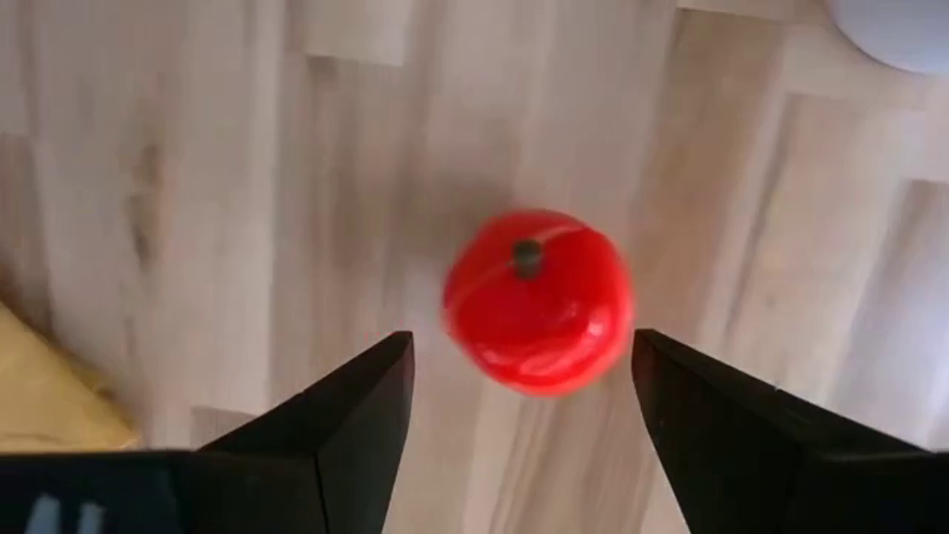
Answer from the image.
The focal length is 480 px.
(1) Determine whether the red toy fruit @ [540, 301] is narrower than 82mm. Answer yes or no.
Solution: yes
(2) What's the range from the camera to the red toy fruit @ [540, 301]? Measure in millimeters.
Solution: 130mm
